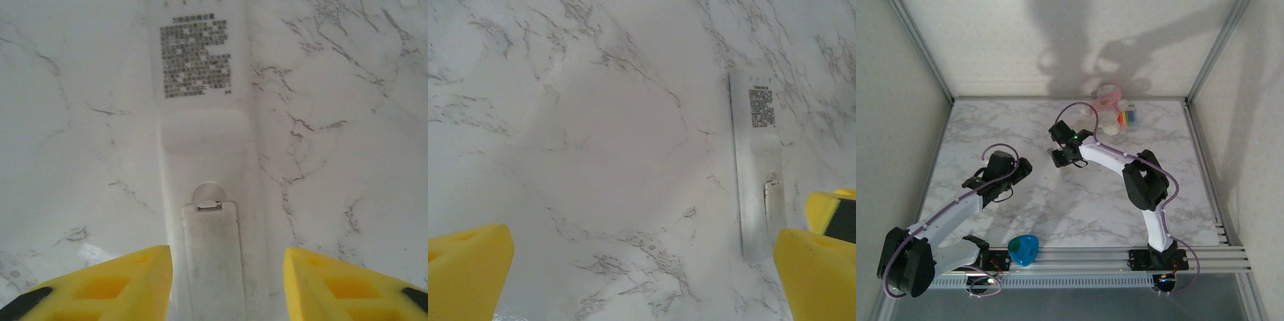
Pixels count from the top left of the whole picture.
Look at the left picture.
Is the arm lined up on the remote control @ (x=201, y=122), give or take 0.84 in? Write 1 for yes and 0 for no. 0
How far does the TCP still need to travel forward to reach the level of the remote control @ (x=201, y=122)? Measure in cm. 5.6 cm
